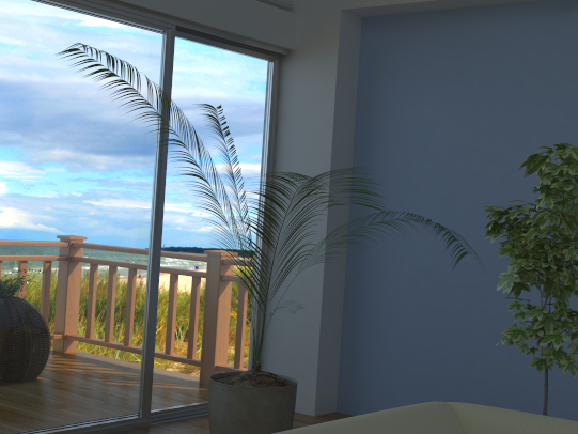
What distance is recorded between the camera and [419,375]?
16.2 feet

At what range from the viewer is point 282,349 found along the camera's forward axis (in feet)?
17.3

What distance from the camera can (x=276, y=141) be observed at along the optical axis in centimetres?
537

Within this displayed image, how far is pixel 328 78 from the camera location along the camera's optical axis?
5148 millimetres

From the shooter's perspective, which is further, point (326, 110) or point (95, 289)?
point (326, 110)

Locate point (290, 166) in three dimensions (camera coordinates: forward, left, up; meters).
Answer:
(5.29, -0.01, 0.28)

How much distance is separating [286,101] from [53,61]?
156 cm

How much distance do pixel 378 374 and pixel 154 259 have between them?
4.56 ft

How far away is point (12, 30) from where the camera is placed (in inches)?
156

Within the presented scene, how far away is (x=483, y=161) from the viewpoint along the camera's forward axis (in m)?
4.76

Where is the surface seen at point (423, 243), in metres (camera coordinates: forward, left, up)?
(4.96, -0.71, -0.14)

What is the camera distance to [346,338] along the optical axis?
525 cm

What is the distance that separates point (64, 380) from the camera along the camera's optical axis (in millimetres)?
4280

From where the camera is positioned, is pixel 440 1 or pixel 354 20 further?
pixel 354 20

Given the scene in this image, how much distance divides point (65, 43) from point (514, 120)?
7.11 feet

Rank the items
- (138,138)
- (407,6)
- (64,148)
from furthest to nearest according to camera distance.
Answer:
1. (407,6)
2. (138,138)
3. (64,148)

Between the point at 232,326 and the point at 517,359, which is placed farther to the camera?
the point at 232,326

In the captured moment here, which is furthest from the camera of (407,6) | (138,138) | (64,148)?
(407,6)

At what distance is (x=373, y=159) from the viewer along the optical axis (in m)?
5.18

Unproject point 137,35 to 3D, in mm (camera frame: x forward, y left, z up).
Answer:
(4500, 718, 858)

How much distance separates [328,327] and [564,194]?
2.01 metres

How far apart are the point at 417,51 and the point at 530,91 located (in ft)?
2.31

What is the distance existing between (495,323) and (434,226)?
0.60 m
